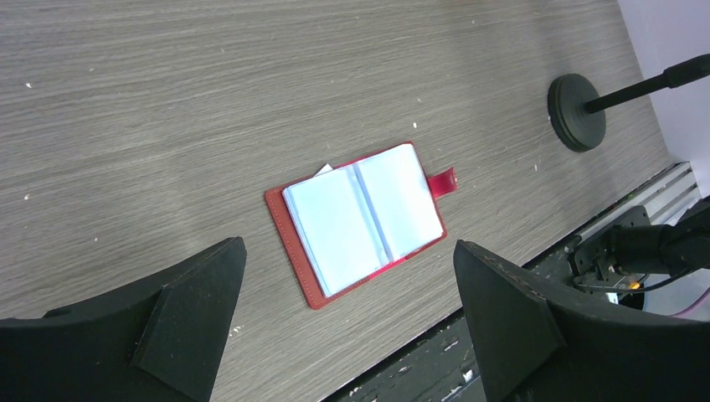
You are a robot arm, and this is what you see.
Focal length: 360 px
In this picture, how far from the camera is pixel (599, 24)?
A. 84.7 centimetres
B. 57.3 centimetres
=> B
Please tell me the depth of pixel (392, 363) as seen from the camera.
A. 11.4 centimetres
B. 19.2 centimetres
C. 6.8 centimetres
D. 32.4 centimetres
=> D
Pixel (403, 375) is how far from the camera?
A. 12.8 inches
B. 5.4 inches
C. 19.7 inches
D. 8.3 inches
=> A
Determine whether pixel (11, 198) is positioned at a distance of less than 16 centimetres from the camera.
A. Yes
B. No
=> B
